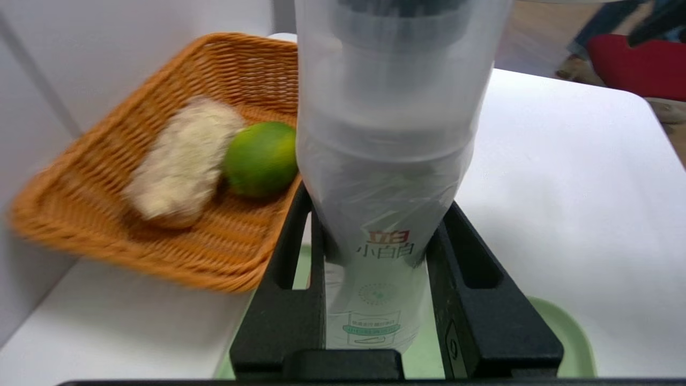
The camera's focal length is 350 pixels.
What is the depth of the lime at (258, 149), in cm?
31.7
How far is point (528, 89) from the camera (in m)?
0.506
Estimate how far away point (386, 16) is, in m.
0.078
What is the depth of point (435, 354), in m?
0.265
